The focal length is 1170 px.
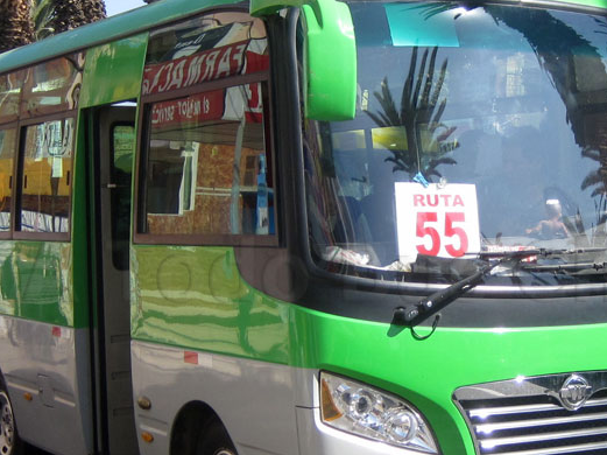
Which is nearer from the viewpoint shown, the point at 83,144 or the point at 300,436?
the point at 300,436

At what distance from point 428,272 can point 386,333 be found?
0.33 metres

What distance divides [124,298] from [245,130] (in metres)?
2.04

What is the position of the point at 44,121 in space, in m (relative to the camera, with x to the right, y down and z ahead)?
(-1.72, -0.70, 7.90)

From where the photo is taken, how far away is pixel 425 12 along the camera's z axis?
549 centimetres

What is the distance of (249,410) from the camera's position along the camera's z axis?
538cm

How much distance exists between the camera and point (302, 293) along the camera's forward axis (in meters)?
5.02

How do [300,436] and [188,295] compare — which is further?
[188,295]

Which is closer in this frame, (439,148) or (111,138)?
(439,148)

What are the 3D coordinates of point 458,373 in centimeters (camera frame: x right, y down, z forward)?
(67, 63, 499)

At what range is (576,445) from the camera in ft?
17.0

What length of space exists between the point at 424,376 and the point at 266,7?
1.76 m

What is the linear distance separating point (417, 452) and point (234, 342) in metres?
1.07

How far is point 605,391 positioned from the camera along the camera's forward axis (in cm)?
529

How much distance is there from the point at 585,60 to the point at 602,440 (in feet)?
6.16

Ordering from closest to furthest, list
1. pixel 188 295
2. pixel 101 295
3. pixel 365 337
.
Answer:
1. pixel 365 337
2. pixel 188 295
3. pixel 101 295

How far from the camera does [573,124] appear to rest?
559 centimetres

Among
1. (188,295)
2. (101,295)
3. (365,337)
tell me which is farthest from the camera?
(101,295)

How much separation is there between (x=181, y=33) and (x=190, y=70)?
10.8 inches

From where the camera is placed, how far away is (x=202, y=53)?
609 centimetres

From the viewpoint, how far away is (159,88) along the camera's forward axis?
6446 mm

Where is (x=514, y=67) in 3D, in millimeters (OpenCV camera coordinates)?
(1011, -769, 5581)

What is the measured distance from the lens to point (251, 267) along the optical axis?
5.41 meters
